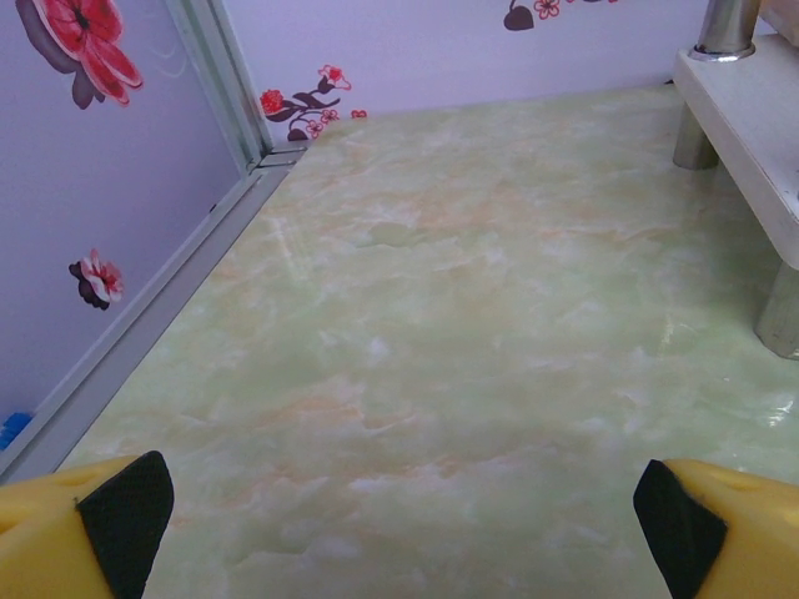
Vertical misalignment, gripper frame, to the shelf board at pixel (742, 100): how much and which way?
The vertical component of the shelf board's offset from the gripper axis, in the wrist image, is 0.044 meters up.

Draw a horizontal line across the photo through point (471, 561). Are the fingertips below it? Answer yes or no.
No.

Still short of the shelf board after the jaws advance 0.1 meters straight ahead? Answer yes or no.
yes

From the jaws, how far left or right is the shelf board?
Measured left/right from the fingertips, the shelf board sits 0.150 meters right.

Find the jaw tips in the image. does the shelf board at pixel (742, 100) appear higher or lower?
In the image, the shelf board at pixel (742, 100) appears higher than the jaw tips.

